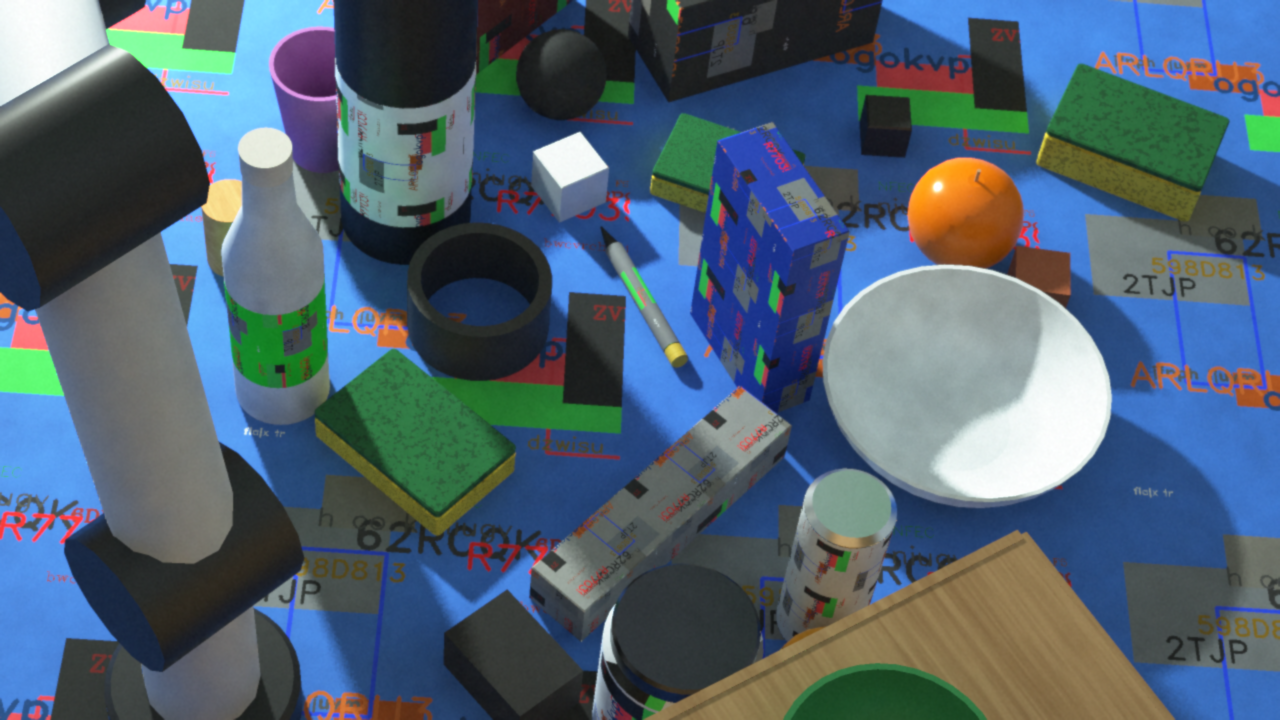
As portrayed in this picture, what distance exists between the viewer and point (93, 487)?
1457 millimetres

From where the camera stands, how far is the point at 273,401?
147.5 cm

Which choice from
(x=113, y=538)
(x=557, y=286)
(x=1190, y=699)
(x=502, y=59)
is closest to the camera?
(x=113, y=538)

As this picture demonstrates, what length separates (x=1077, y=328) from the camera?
60.09 inches

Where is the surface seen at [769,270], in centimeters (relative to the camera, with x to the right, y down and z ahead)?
(7.8, -5.4, 142.7)

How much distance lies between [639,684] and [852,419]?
11.65 inches

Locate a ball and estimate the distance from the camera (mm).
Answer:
(561,74), 1617 mm

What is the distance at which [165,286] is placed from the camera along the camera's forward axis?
1.088m

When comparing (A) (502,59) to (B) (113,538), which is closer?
(B) (113,538)

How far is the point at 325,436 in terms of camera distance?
4.856ft

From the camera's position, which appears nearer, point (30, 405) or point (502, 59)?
point (30, 405)

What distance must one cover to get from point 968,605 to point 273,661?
1.488ft

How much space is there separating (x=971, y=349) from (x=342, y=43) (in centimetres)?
45.8

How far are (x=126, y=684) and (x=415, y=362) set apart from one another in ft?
0.991

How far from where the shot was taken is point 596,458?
1.499 meters

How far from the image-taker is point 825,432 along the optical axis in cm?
152.5

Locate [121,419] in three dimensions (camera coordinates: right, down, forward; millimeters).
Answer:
(-245, 28, 1116)

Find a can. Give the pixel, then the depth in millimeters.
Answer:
(836,550), 1326 millimeters

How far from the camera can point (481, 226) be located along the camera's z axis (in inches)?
60.70
